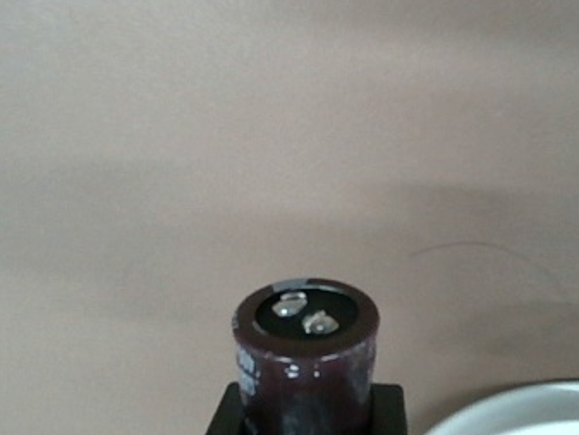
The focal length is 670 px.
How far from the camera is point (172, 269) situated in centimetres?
25.8

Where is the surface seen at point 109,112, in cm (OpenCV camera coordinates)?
(-6.2, -3.7, 23.8)

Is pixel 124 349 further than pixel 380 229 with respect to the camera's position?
Yes

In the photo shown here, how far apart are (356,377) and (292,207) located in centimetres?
11.5

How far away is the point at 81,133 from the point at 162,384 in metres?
0.106

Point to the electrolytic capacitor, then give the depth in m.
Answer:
(301,427), 0.133 m

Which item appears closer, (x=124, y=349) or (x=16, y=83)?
(x=16, y=83)

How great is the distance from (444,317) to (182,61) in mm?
133

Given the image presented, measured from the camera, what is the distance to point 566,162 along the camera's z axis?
0.222 metres

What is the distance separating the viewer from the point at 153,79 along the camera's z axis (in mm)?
231

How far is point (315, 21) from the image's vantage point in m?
0.217

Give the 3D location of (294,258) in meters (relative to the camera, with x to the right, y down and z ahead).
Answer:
(0.002, 0.015, 0.249)

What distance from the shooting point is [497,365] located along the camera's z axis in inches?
10.04

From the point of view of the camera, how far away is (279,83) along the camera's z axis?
0.226 m

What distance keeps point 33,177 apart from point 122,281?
0.164 feet

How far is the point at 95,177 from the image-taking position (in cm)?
24.8

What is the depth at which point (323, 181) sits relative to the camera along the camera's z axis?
0.777ft

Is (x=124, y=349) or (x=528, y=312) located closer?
(x=528, y=312)
